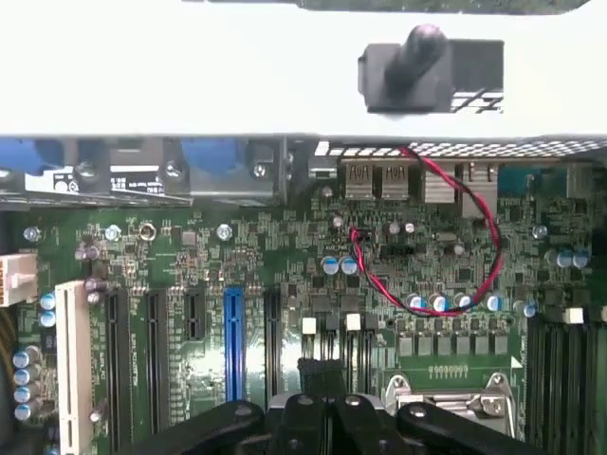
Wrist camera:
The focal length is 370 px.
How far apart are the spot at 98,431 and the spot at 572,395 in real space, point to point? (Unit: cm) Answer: 26
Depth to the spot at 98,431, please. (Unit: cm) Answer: 20
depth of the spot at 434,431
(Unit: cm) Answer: 8
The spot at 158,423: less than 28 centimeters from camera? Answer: Yep.
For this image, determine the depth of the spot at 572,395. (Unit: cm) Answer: 20
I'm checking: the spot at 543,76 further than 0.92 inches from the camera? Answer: Yep.
